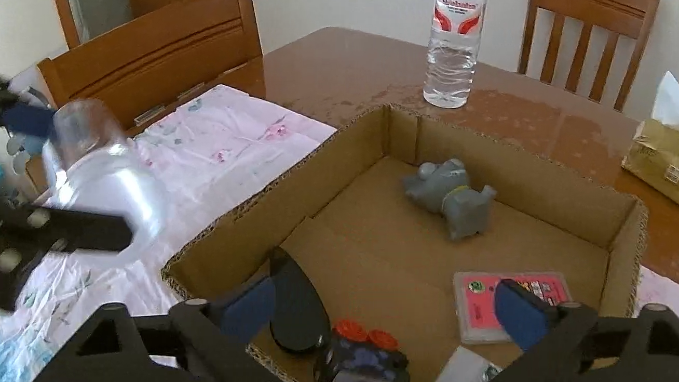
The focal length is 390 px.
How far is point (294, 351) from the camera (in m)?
0.227
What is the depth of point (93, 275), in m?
0.274
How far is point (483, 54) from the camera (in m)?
1.226
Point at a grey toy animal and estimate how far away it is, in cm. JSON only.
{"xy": [440, 188], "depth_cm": 30.5}
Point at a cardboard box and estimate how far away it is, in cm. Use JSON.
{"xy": [379, 259], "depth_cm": 29.3}
